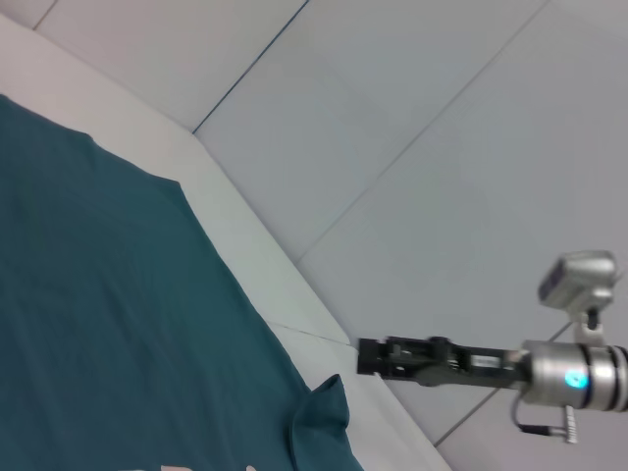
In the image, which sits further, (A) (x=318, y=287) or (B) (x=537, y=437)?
(A) (x=318, y=287)

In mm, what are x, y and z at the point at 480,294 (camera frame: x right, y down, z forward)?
(253, 82, 880)

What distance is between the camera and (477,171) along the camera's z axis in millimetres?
912

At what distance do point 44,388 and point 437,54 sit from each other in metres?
0.815

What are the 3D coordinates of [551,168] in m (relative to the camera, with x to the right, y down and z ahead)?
(0.348, -0.101, 0.858)

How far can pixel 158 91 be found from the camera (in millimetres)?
1100

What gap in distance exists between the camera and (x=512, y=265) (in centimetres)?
86.4

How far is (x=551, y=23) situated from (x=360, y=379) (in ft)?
1.931

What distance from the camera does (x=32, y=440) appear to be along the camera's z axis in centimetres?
31.6

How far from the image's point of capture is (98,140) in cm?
75.7

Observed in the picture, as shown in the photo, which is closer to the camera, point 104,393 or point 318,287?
point 104,393

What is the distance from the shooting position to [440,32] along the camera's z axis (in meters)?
0.975

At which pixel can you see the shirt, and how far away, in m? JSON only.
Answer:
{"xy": [119, 325], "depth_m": 0.465}

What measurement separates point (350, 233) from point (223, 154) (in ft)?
1.087

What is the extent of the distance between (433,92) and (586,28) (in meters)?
0.231

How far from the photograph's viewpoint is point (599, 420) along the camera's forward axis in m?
0.780

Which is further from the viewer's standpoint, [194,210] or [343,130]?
[343,130]

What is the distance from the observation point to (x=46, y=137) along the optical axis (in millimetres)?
633
